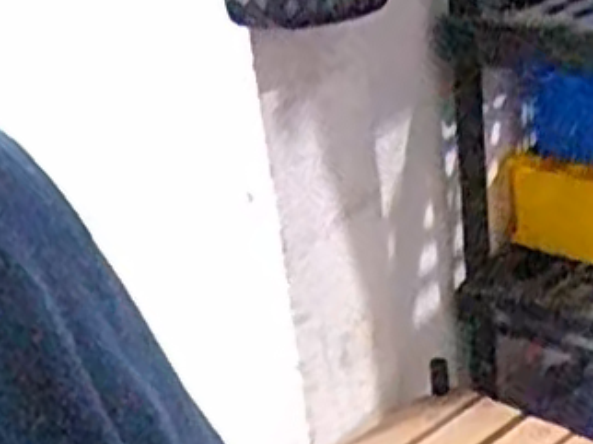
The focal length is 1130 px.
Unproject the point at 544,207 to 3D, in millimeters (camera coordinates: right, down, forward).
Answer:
(386, -23, 1737)

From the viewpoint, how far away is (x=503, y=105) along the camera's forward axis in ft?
5.785

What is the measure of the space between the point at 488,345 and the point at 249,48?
0.742 metres

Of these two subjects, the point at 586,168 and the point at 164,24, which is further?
the point at 586,168

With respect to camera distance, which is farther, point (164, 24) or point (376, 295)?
point (376, 295)

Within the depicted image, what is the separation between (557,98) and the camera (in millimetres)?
1571

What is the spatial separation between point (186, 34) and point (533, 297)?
2.423 feet

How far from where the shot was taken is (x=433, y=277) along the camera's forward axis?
68.02 inches

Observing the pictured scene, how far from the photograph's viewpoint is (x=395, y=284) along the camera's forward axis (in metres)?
1.649

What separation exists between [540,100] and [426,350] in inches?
16.21

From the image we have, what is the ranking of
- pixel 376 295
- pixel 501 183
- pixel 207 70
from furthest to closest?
pixel 501 183, pixel 376 295, pixel 207 70

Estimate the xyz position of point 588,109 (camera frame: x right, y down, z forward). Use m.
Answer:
(0.408, -0.157, 1.554)

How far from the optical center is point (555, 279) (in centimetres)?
173.0

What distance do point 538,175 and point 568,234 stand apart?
0.337ft

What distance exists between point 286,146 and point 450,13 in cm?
39.9

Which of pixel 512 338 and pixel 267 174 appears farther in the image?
pixel 512 338

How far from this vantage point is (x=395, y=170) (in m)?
1.632

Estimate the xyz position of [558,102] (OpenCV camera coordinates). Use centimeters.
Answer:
(37.1, -16.9, 157.4)

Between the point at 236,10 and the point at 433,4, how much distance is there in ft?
1.429

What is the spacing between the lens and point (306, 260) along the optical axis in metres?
1.378

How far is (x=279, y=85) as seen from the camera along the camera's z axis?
127.5 centimetres

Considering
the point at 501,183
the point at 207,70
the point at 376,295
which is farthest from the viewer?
the point at 501,183

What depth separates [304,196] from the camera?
1.351 m
